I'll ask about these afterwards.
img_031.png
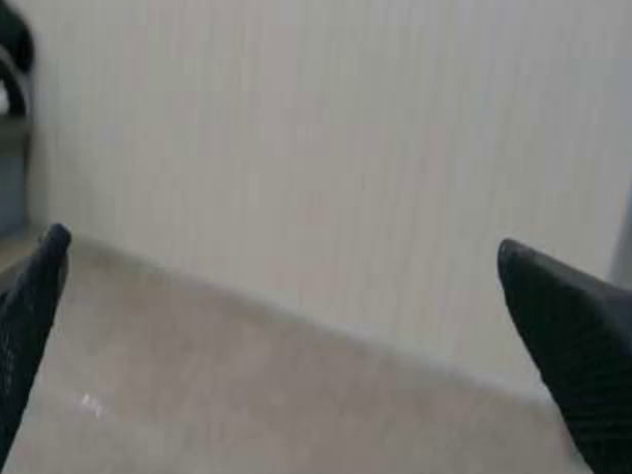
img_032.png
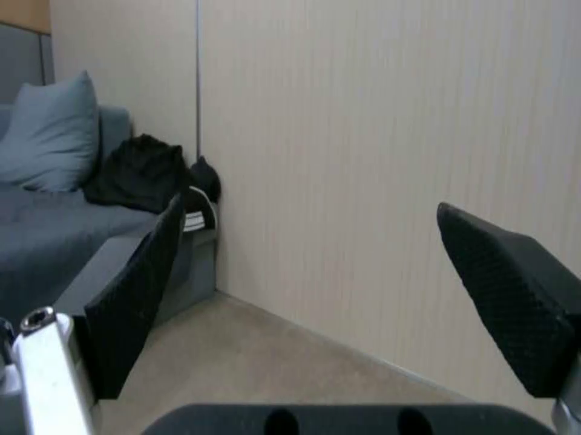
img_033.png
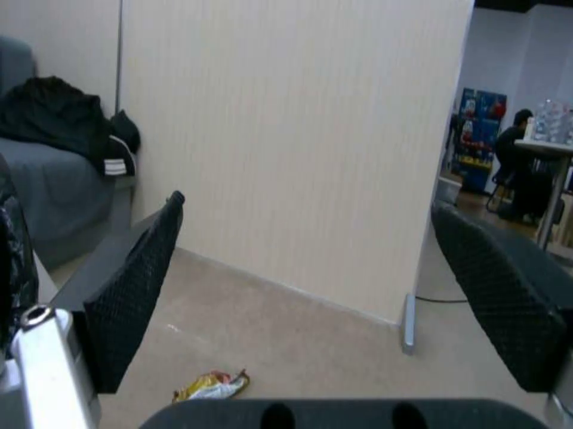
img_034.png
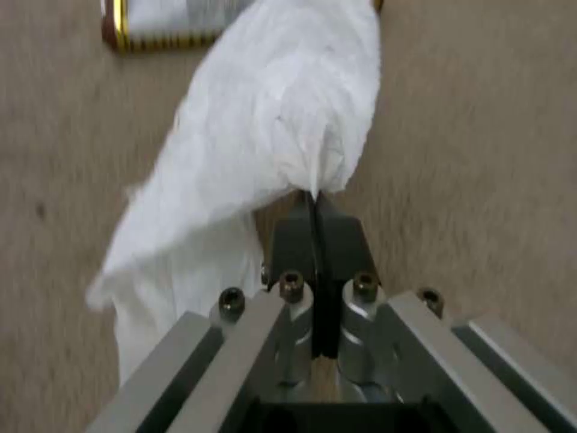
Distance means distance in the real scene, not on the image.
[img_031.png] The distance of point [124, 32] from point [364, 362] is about 70 cm.
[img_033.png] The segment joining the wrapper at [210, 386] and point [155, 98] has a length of 94 cm.
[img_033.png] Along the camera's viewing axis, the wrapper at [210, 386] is 66 cm out.
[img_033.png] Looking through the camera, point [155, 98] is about 122 cm away.
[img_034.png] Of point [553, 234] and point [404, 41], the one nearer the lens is point [553, 234].
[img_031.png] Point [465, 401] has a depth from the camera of 91 cm.
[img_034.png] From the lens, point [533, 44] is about 23 cm away.
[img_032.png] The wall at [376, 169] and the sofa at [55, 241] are 81 cm apart.
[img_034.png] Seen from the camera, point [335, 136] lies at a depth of 13 cm.
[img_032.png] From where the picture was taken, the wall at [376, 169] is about 82 cm away.
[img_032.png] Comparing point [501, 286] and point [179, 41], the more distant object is point [179, 41].
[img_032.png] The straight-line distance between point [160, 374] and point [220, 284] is 43 cm.
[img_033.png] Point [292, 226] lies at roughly 116 cm from the camera.
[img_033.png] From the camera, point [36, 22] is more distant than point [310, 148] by 18 cm.
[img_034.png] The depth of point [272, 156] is 13 cm.
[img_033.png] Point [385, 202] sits 107 cm from the camera.
